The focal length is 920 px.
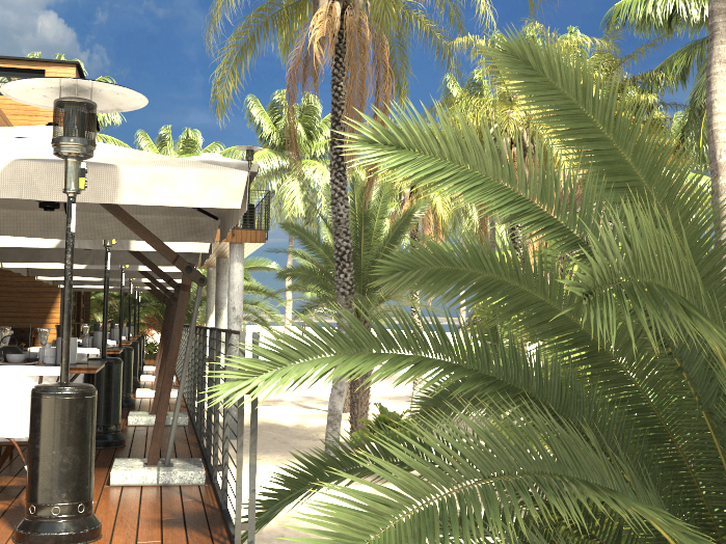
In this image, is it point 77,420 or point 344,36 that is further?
point 344,36

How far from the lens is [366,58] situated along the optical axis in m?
18.8

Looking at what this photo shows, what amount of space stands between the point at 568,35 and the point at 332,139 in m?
22.6

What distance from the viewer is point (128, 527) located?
4615 mm

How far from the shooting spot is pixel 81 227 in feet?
23.6

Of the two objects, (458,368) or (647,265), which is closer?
(647,265)

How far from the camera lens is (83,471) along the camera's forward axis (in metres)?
4.32

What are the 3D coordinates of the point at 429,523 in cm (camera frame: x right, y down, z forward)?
(20, 76, 279)

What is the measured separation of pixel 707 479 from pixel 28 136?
4.34 metres

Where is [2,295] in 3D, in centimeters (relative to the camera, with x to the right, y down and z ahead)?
(-824, 53, 2095)

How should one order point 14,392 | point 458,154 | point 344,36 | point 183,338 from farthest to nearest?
point 344,36, point 183,338, point 14,392, point 458,154

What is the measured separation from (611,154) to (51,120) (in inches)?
752

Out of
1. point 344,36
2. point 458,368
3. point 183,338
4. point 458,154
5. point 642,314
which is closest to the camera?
point 642,314

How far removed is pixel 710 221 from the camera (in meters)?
4.26

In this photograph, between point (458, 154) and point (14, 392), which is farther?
point (14, 392)

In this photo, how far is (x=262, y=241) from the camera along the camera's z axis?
22.5m

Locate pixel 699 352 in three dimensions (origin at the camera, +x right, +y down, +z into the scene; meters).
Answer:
(1.55, 0.37, 4.29)

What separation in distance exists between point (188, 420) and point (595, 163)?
621cm

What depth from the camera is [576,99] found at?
464cm

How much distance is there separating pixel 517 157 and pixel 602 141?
0.97 meters

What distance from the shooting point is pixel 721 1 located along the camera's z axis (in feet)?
36.8

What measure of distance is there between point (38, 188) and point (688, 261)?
3391mm

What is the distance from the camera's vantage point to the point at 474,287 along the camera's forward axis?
5177 millimetres
